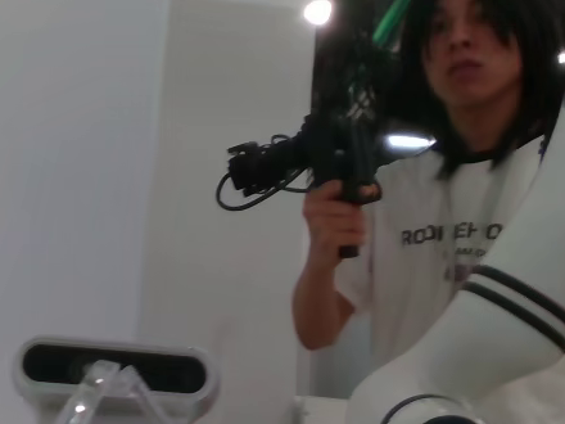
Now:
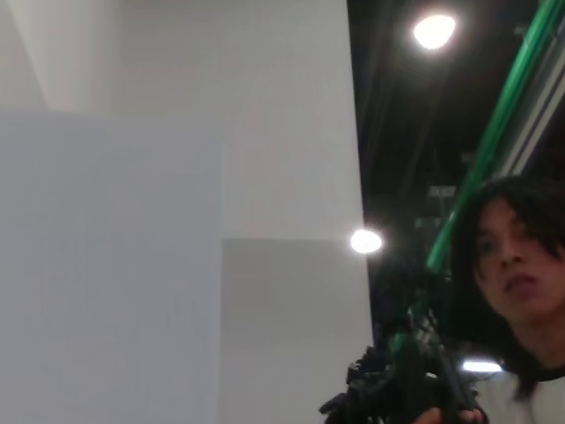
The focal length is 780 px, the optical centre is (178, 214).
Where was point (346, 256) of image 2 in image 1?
[295, 26]
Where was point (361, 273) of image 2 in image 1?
[308, 44]
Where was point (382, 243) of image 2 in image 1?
[333, 14]
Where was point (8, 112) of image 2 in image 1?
out of view
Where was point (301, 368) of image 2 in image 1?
[237, 135]
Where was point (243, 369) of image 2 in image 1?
[180, 132]
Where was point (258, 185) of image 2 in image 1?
out of view
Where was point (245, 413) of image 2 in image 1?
[179, 174]
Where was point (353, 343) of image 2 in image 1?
[291, 114]
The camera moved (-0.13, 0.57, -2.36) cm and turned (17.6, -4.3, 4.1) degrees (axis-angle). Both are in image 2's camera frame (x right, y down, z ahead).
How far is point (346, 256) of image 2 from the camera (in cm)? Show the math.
In image 1: (295, 26)
Lens distortion: small
With the camera's turn undone = (295, 26) rotated by (-17.6, 4.3, -4.1) degrees = (347, 258)
Parallax in y = 258 - 256 = 2 px, too small to triangulate
Estimated depth ≈ 215.5 cm
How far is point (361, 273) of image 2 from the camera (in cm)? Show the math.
In image 1: (308, 44)
Lens distortion: small
With the camera's turn undone = (308, 44) rotated by (-17.6, 4.3, -4.1) degrees = (362, 275)
Parallax in y = 275 - 273 = 2 px, too small to triangulate
Estimated depth ≈ 212.4 cm
